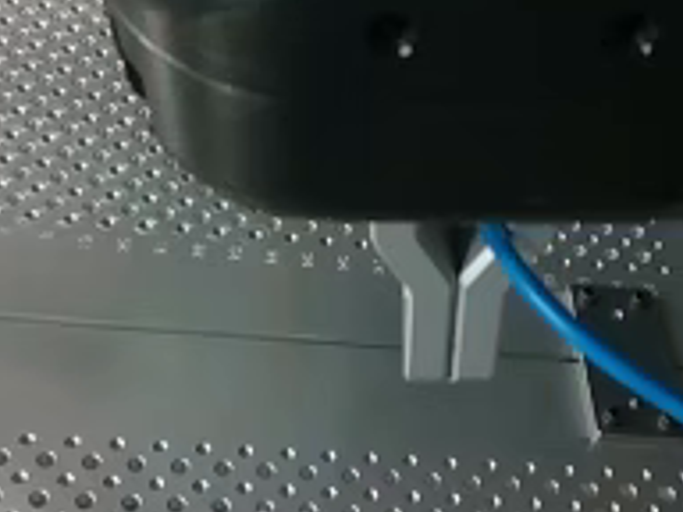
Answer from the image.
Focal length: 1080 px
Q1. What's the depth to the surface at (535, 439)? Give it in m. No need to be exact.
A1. Roughly 0.54 meters.

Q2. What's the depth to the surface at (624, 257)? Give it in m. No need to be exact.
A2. Roughly 0.63 meters.

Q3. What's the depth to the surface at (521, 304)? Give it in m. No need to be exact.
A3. Roughly 0.60 meters.

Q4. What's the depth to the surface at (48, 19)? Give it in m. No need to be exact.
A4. Roughly 0.70 meters.

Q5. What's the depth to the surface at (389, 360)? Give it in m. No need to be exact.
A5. Roughly 0.56 meters.

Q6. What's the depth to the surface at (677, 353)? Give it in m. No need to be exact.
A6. Roughly 0.59 meters.

